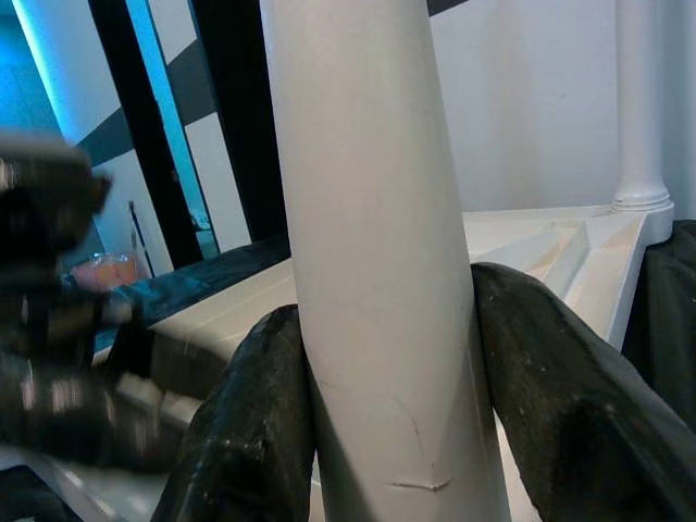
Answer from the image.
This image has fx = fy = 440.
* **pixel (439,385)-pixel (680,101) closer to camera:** pixel (439,385)
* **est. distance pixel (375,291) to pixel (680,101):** 20.1 inches
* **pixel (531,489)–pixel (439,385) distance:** 0.8 inches
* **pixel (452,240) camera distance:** 3.1 inches
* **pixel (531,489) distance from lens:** 2.6 inches
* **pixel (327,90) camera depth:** 2.9 inches
